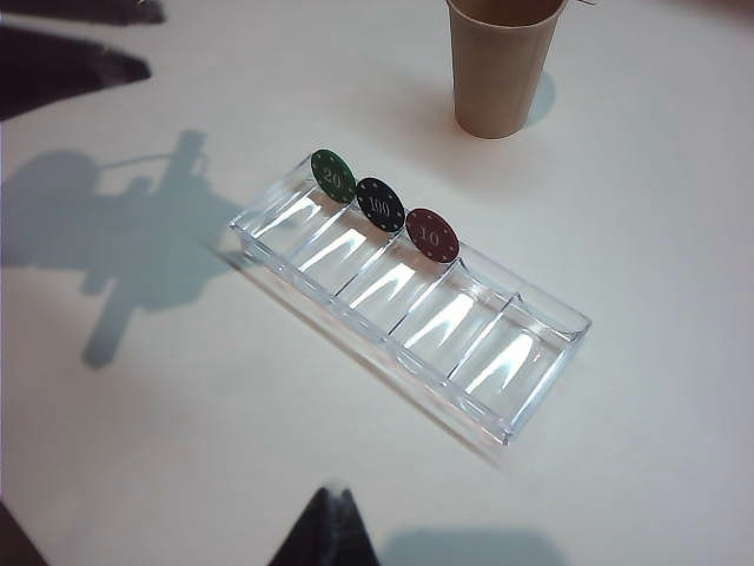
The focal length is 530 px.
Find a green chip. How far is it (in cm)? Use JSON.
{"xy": [333, 176], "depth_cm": 34.6}
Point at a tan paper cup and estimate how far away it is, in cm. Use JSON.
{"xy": [501, 38], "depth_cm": 30.8}
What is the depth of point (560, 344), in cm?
29.9
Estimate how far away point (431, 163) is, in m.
0.379
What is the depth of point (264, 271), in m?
0.340
